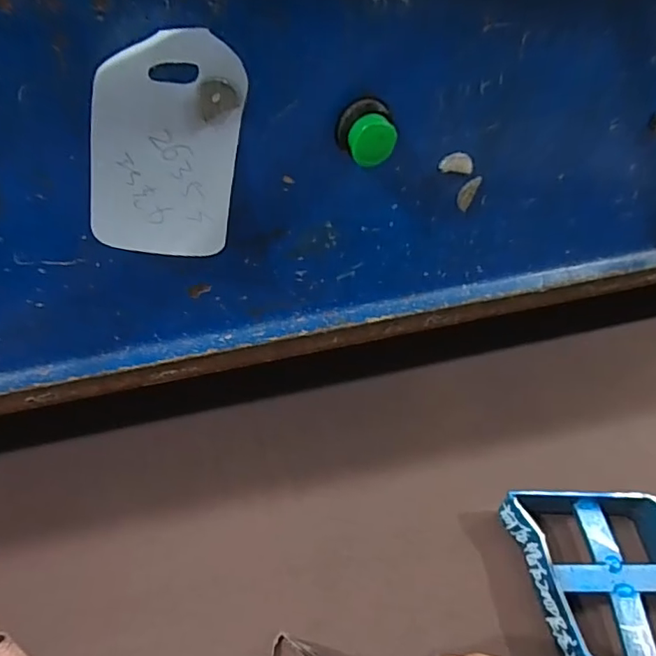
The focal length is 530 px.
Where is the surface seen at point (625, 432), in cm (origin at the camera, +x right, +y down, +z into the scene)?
(25.2, 9.2, 47.7)

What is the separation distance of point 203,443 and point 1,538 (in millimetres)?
169

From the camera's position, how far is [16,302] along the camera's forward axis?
1.034 ft

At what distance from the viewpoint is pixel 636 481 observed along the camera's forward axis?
438mm

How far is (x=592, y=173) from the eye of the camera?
0.389 meters

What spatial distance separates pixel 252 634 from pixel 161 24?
1.188 feet

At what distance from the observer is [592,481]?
1.425ft

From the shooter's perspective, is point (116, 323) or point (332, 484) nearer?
point (116, 323)

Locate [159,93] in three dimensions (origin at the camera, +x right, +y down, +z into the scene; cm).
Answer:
(-8.2, -11.1, 25.9)

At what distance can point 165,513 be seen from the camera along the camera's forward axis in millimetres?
394

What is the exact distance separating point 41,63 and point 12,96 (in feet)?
0.069

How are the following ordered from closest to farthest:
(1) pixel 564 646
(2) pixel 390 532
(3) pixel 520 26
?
(3) pixel 520 26 < (1) pixel 564 646 < (2) pixel 390 532

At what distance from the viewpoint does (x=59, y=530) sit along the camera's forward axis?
14.66 inches

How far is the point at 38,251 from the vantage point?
29.6 centimetres

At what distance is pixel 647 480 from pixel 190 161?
0.416 meters

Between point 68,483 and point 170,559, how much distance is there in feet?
0.346

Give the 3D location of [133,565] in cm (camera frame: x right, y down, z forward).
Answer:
(-14.5, 17.6, 36.6)

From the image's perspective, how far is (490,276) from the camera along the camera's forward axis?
430mm

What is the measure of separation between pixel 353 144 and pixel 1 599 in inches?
15.07

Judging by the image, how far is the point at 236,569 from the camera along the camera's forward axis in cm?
37.6

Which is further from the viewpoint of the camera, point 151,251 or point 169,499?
point 169,499

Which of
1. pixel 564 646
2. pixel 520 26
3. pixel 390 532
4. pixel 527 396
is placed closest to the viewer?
pixel 520 26

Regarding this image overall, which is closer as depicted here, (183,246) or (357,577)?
(183,246)
